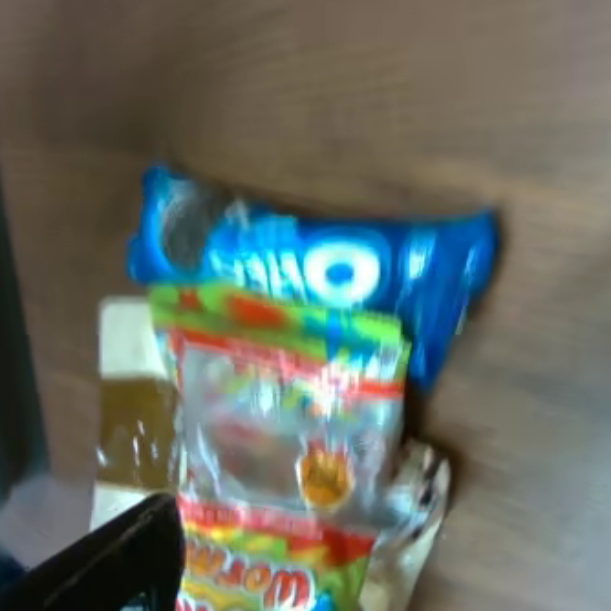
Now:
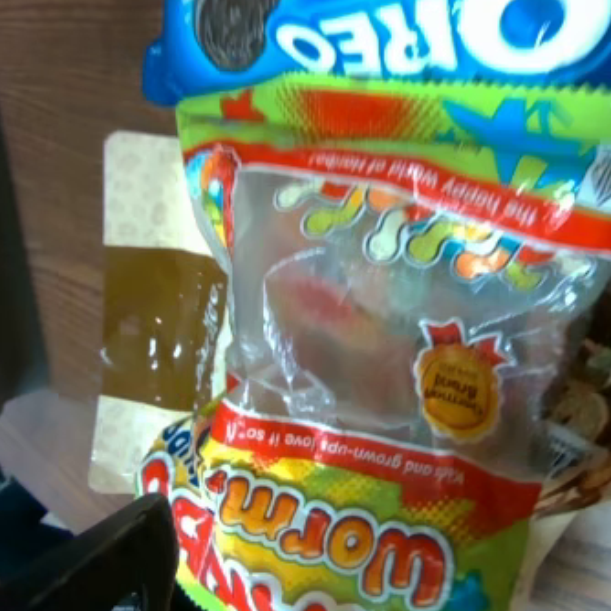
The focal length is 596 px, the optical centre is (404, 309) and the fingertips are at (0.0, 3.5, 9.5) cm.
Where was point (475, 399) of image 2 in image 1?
[335, 484]
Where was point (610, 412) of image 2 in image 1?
[424, 486]
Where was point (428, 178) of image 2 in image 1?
[289, 360]
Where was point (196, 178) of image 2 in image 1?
[162, 343]
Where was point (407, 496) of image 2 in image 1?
[291, 546]
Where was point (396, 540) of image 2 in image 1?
[282, 575]
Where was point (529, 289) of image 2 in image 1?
[355, 420]
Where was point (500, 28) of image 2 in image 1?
[325, 276]
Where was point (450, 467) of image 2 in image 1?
[317, 526]
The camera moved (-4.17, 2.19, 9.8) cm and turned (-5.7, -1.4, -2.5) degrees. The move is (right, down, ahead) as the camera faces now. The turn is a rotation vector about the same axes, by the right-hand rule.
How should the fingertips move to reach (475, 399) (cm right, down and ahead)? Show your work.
In image 1: (335, 484)
Lens distortion: small
With the camera's turn undone = (335, 484) rotated by (5.7, 1.4, 2.5) degrees = (345, 418)
Shift in x = 345 - 475 = -130 px
Pixels from centre = 345 - 404 = -59 px
Depth = (focal length × move right - pixels from centre × move ahead) / shift = (596 × (-4.17) - (-59) × 9.8) / (-130) = (-2485.32 - (-578.2)) / (-130) = -1907.12 / (-130) = 14.7 cm
Right of the camera = (x - centre x) × depth / focal length = (475 - 404) × 14.7 / 596 = 1.8 cm
Down from the camera = (y - centre y) × depth / focal length = (399 - 309) × 14.7 / 596 = 2.2 cm
From the fingertips = (right, down, depth) - fingertips = (1.8, 2.2, 14.7) - (0.0, 3.5, 9.5) = (1.8, -1.3, 5.2) cm
Between the fingers? no
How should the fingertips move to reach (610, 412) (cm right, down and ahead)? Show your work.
In image 1: (424, 486)
Lens distortion: small
With the camera's turn undone = (424, 486) rotated by (5.7, 1.4, 2.5) degrees = (432, 424)
Shift in x = 432 - 610 = -178 px
Pixels from centre = 432 - 404 = 28 px
Depth = (focal length × move right - pixels from centre × move ahead) / shift = (596 × (-4.17) - 28 × 9.8) / (-178) = (-2485.32 - 274.4) / (-178) = -2759.72 / (-178) = 15.5 cm
Right of the camera = (x - centre x) × depth / focal length = (610 - 404) × 15.5 / 596 = 5.4 cm
Down from the camera = (y - centre y) × depth / focal length = (412 - 309) × 15.5 / 596 = 2.7 cm
From the fingertips = (right, down, depth) - fingertips = (5.4, 2.7, 15.5) - (0.0, 3.5, 9.5) = (5.4, -0.8, 6.0) cm
Between the fingers? no
